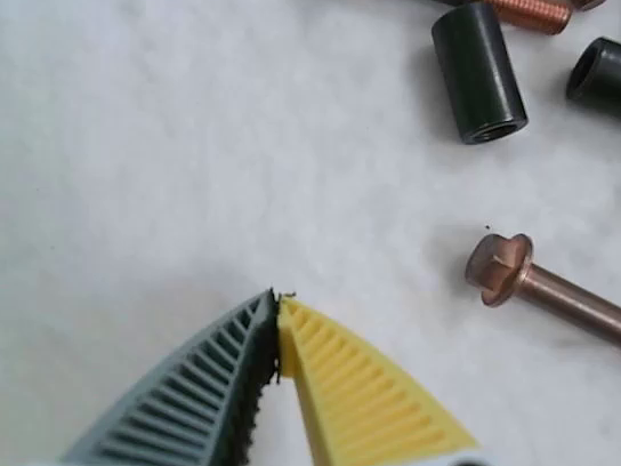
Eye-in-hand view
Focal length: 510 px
If you stretched a string from the sleeve at (478, 72) straight to pixel (298, 131), how long would it be? No need to be exact.
=> 5 centimetres
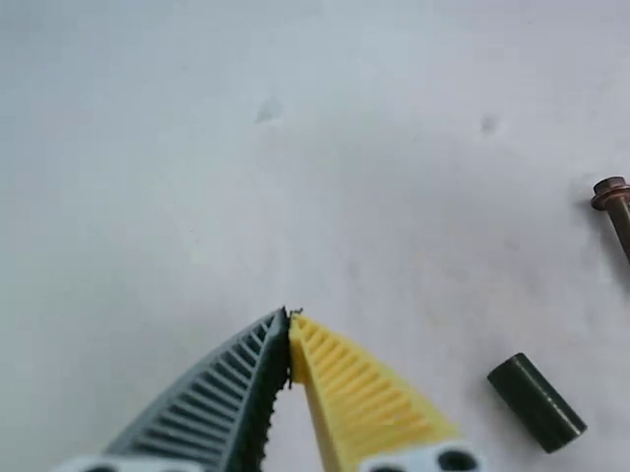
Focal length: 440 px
If you stretched a string from pixel (577, 58) straight to the loose sleeve at (536, 402), how long would it be? No need to be exact.
=> 24 centimetres
